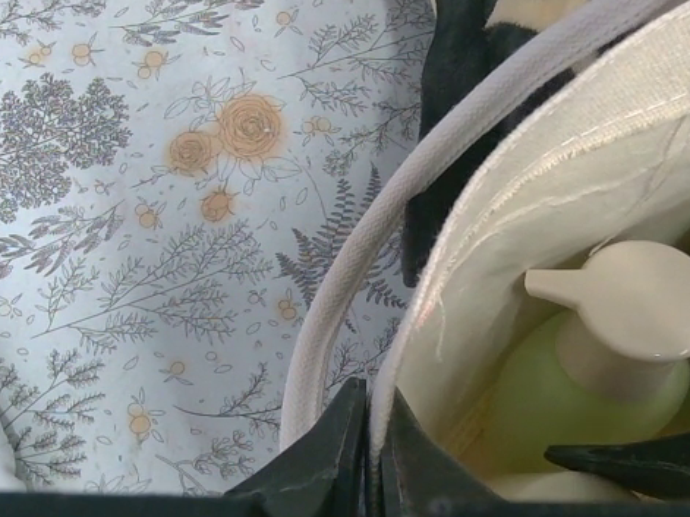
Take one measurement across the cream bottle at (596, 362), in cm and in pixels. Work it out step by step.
True size ≈ 6.8 cm
Edges: (522, 341), (687, 388)
Apparent size = sqrt((687 - 522)^2 + (388 - 341)^2) = 172 px
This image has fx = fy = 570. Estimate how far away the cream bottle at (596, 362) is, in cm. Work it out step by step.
Depth = focal length * true size / apparent size = 570 * 6.8 / 172 = 22.5 cm
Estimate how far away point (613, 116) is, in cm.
12.7
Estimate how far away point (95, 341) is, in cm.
35.8
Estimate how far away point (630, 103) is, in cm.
12.6
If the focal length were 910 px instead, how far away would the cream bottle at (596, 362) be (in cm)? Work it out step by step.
Depth = focal length * true size / apparent size = 910 * 6.8 / 172 = 36.0 cm
